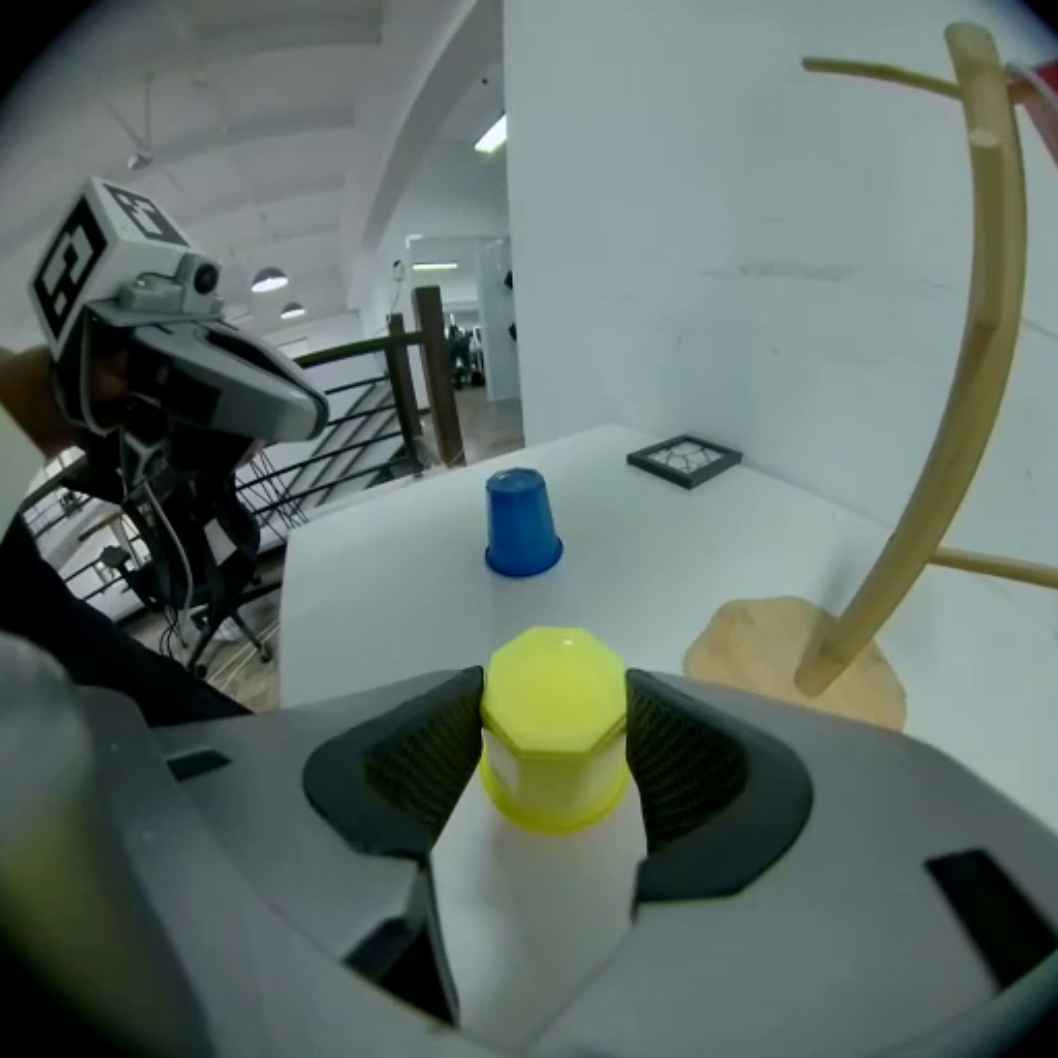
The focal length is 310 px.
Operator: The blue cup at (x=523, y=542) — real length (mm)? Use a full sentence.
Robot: The maximum extent of the blue cup at (x=523, y=542) is roughly 91 mm.
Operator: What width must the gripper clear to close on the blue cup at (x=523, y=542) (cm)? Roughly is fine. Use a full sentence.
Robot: The estimated width of the blue cup at (x=523, y=542) is 5 cm.
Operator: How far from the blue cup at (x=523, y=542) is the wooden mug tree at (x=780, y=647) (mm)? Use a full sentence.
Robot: The actual distance between the wooden mug tree at (x=780, y=647) and the blue cup at (x=523, y=542) is close to 210 mm.
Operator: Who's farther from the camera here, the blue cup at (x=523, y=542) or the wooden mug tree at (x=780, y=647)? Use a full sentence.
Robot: As for the blue cup at (x=523, y=542) and the wooden mug tree at (x=780, y=647), the farther away is the blue cup.
